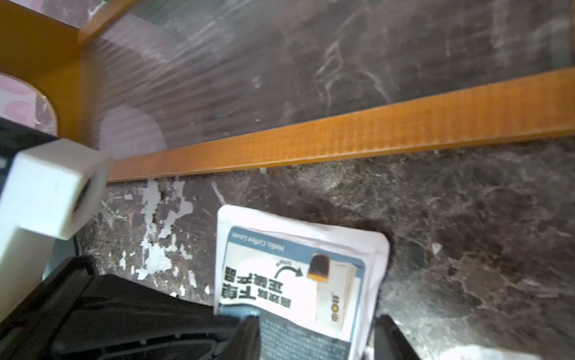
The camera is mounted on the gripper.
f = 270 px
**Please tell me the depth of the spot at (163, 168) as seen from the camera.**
I'd say 233 millimetres.

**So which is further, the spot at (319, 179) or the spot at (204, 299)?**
My answer is the spot at (204, 299).

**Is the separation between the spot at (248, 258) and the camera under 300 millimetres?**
Yes

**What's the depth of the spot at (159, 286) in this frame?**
Maybe 280 millimetres.

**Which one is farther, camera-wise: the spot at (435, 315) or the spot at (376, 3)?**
Probably the spot at (376, 3).

